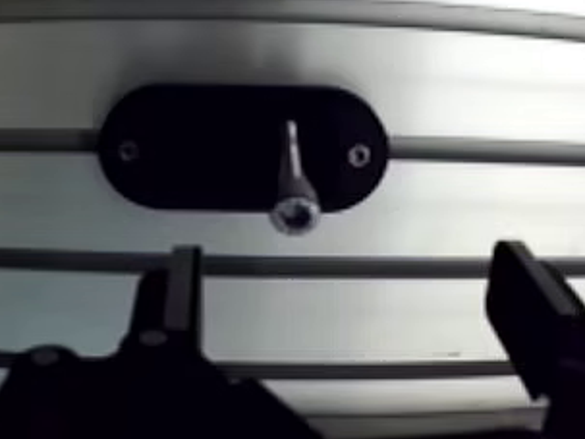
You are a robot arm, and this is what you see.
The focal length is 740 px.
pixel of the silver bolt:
(x=290, y=182)
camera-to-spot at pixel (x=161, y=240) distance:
284 mm
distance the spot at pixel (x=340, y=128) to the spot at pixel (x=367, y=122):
10 mm
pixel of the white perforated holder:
no white perforated holder in view
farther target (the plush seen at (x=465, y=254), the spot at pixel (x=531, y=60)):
no plush in view
